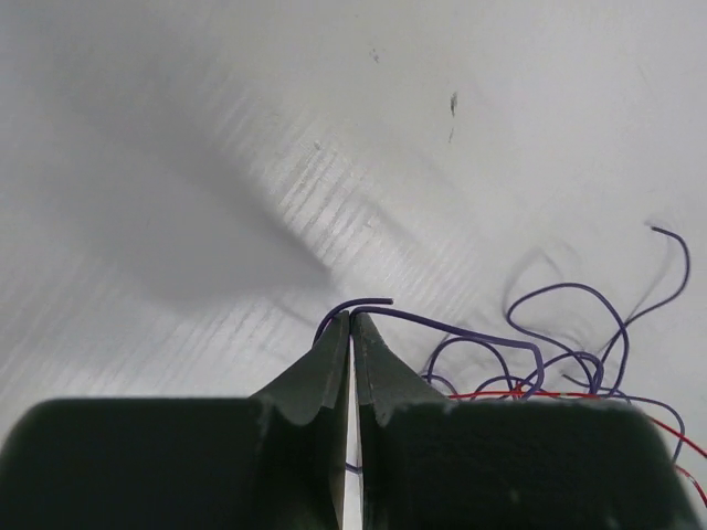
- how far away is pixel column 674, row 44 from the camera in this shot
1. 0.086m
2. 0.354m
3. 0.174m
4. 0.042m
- 3
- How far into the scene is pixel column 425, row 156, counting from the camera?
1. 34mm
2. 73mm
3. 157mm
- 3
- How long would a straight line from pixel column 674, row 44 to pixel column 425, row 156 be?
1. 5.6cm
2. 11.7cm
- 2
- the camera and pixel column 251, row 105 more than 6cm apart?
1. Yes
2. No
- 1
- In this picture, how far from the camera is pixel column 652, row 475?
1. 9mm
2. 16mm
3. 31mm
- 3
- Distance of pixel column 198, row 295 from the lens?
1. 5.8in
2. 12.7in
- 1
